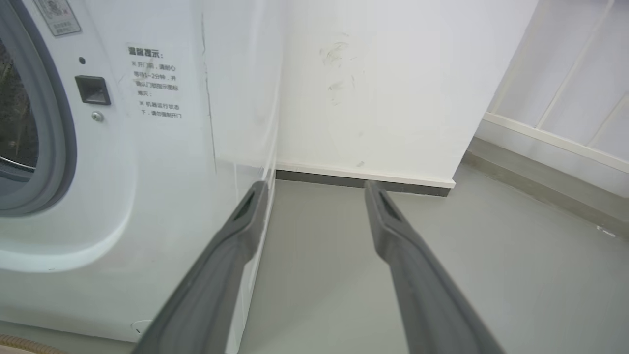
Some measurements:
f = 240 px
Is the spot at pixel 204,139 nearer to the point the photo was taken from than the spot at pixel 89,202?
yes
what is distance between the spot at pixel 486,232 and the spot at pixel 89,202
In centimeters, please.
104.0 cm
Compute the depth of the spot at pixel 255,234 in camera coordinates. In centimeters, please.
9.2 cm
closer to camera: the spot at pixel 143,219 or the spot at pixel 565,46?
the spot at pixel 143,219
